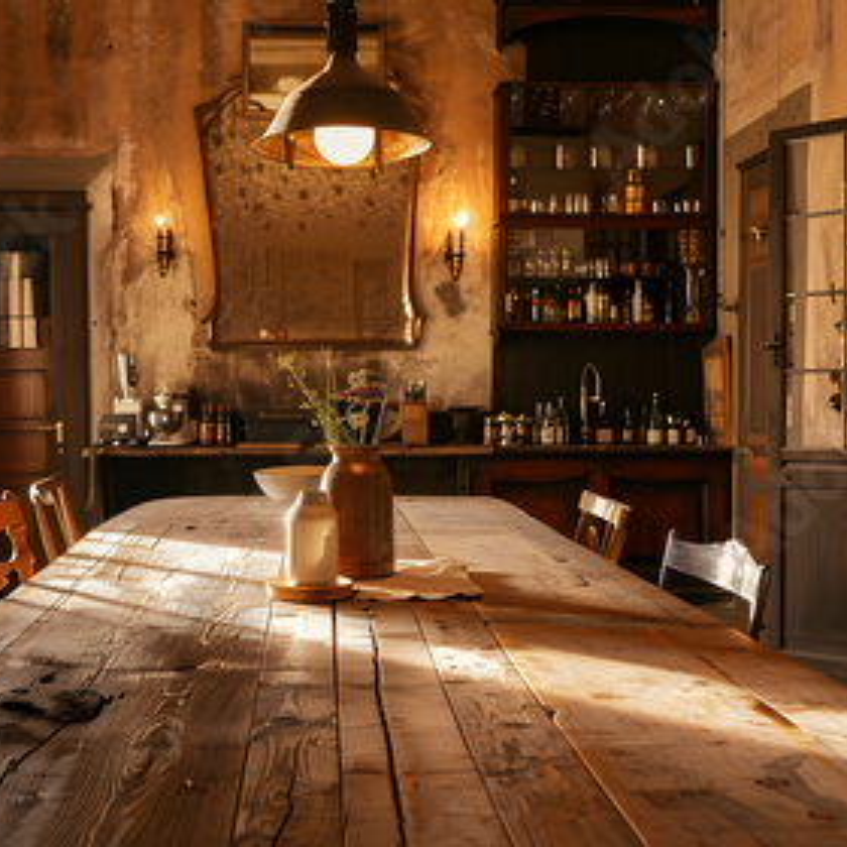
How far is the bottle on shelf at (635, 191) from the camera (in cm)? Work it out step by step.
Endpoints: (635, 168), (634, 215)
Physical span ≈ 27.5 cm
Apparent span = √((635 − 634)² + (215 − 168)²) = 47 px
Focal length ≈ 1090 px
Distance = focal length × physical span ÷ apparent span = 1090 × 27.5 ÷ 47 = 637.8 cm
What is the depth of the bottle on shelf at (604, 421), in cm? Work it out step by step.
Endpoints: (603, 401), (603, 444)
Physical span ≈ 25.6 cm
Apparent span = 444 − 401 = 43 px
Distance = focal length × physical span ÷ apparent span = 1090 × 25.6 ÷ 43 = 648.9 cm
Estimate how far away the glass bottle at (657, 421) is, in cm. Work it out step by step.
Endpoints: (657, 391), (655, 445)
Physical span ≈ 32.1 cm
Apparent span = √((657 − 655)² + (445 − 391)²) = 54 px
Distance = focal length × physical span ÷ apparent span = 1090 × 32.1 ÷ 54 = 647.9 cm
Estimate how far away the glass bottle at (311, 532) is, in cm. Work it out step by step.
Endpoints: (311, 489), (311, 587)
Physical span ≈ 18.7 cm
Apparent span = 587 − 489 = 98 px
Distance = focal length × physical span ÷ apparent span = 1090 × 18.7 ÷ 98 = 208.0 cm
